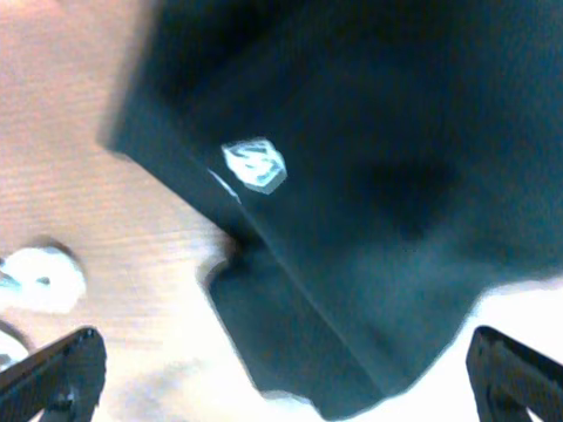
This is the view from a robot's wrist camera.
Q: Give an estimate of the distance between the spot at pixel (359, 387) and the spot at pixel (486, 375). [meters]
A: About 0.112 meters.
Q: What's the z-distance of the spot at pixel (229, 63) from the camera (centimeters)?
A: The camera is 16.3 centimeters from the spot at pixel (229, 63).
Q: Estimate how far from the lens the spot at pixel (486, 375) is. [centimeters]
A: The spot at pixel (486, 375) sits about 8.6 centimeters away.
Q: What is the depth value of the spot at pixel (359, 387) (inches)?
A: 7.3 inches, roughly.
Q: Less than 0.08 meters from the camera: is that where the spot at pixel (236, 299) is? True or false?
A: false
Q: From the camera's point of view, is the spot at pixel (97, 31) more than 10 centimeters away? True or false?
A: true
